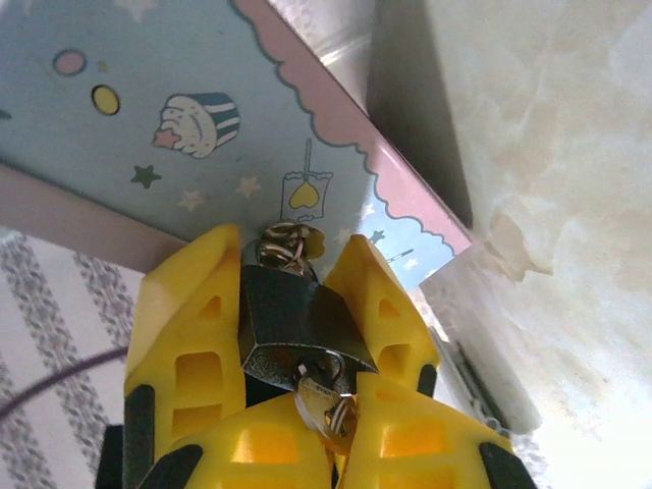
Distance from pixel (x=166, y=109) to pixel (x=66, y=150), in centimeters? 2.4
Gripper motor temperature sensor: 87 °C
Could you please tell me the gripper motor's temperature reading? The gripper motor temperature reads 87 °C.
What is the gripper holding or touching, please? A dark object with metal rings
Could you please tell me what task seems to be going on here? Grasping and moving a small object
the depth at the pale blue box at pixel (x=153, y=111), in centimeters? 8.8
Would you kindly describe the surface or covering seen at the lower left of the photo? It is a pale covering with grey patterned stripes.
